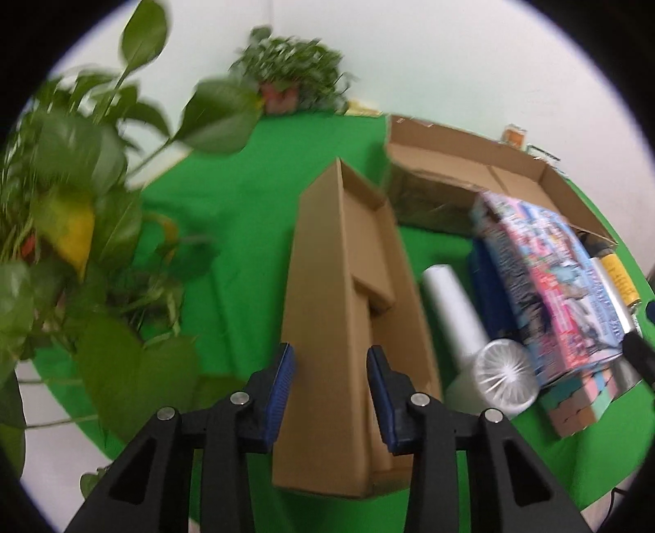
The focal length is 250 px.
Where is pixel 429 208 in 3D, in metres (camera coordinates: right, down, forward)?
(0.103, -0.076, 0.235)

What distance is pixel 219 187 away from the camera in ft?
1.14

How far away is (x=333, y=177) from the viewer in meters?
0.20

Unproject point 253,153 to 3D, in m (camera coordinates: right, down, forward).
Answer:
(-0.149, -0.259, 0.444)

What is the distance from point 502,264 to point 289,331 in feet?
0.55

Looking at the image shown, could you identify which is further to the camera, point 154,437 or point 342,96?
point 342,96

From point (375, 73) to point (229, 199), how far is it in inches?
32.61

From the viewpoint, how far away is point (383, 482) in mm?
75

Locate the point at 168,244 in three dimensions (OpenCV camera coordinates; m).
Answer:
(-0.151, -0.036, 0.204)

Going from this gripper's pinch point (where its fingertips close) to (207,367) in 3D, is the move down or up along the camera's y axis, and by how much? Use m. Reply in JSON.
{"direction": "down", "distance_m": 0.027}

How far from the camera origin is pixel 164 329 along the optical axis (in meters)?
0.18

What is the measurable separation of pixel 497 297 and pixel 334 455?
16.9cm

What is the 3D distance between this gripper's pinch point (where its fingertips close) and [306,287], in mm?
38

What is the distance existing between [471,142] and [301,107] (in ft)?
2.12

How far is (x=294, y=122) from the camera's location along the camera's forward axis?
63.6cm

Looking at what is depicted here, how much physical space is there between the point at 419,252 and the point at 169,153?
62.6cm

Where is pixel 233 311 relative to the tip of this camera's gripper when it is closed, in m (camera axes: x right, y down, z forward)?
(-0.077, -0.011, 0.068)

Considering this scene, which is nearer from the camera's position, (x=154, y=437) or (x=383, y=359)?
(x=154, y=437)

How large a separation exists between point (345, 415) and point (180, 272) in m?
0.22

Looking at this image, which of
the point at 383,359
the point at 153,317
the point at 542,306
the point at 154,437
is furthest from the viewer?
the point at 153,317

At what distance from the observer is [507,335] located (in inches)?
5.90

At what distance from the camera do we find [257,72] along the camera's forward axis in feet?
1.94

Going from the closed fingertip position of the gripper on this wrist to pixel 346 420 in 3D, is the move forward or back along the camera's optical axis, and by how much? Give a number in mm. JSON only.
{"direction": "back", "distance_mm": 46}

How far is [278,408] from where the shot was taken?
0.253 feet

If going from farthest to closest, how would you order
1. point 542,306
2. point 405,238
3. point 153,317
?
1. point 405,238
2. point 153,317
3. point 542,306

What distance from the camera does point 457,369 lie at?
0.16 meters
